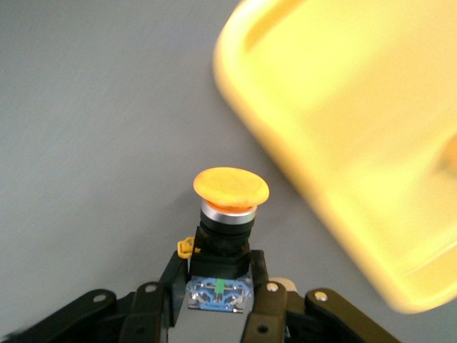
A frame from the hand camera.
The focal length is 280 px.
Operator: Tell me whether the yellow tray at pixel [343, 86] has to head closer to the camera or farther from the camera to reach the yellow-capped push-button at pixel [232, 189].
Robot: Closer.
Operator: In the image, to move the yellow tray at pixel [343, 86] to the yellow-capped push-button, is the direction down or up?
Robot: Down.
Operator: Moving the yellow-capped push-button toward the yellow tray at pixel [343, 86]: is that a move to the left or to the right in this view?
Robot: Right.
Operator: Is the yellow-capped push-button thinner than 2 centimeters across? (yes/no)
Robot: No.
